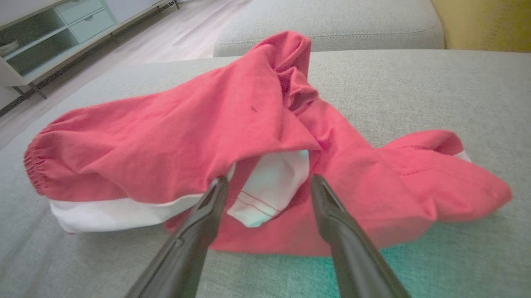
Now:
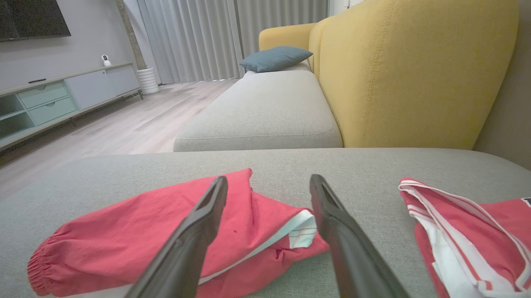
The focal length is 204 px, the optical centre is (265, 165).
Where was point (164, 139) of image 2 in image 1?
[204, 54]
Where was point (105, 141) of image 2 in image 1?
[146, 58]
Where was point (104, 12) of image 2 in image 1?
out of view
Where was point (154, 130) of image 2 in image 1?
[193, 44]
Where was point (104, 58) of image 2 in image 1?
out of view
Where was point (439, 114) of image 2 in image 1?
out of view
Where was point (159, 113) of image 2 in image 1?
[197, 24]
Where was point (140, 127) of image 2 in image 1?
[178, 41]
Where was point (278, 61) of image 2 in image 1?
out of view
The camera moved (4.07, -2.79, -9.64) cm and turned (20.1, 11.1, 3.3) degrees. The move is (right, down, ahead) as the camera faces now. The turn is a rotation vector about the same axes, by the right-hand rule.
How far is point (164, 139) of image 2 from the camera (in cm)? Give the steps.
In image 1: (204, 54)
Lens distortion: small
With the camera's turn undone = (204, 54) rotated by (-20.1, -11.1, -3.3) degrees = (163, 134)
Shift in y = 134 − 139 = -5 px, too small to triangulate
Estimated depth ≈ 156.4 cm
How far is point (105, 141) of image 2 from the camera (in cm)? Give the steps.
In image 1: (146, 58)
Lens distortion: small
With the camera's turn undone = (146, 58) rotated by (-20.1, -11.1, -3.3) degrees = (99, 138)
Shift in x = 99 − 105 = -6 px, too small to triangulate
Estimated depth ≈ 166.4 cm
